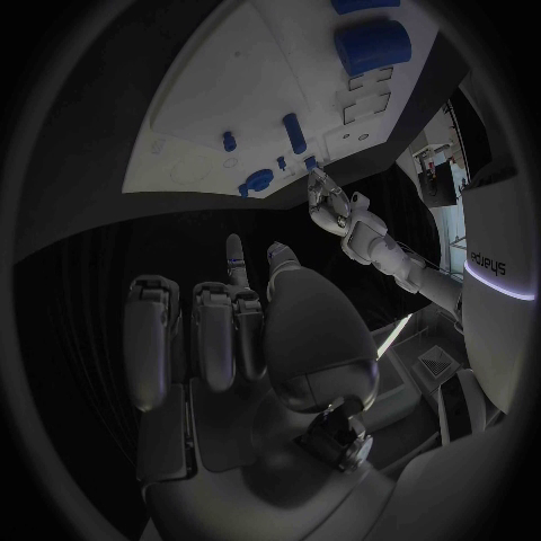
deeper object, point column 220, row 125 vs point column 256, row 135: point column 256, row 135
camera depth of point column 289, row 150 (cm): 24.1
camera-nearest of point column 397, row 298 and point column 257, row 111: point column 257, row 111
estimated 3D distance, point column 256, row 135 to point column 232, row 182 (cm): 13.8
